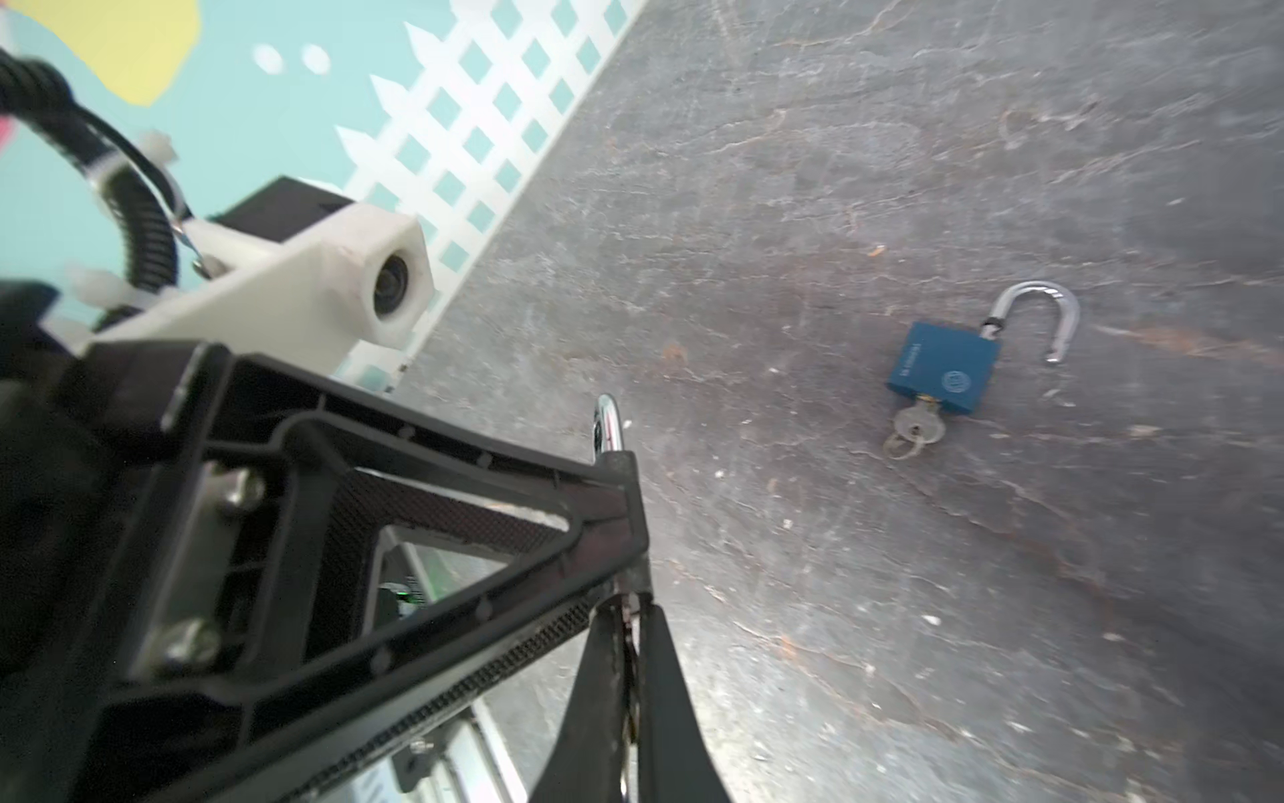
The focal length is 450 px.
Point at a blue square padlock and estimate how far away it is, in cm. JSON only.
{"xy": [943, 369], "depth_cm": 22.0}
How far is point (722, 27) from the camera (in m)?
0.429
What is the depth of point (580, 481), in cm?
9.1
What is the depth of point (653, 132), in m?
0.428
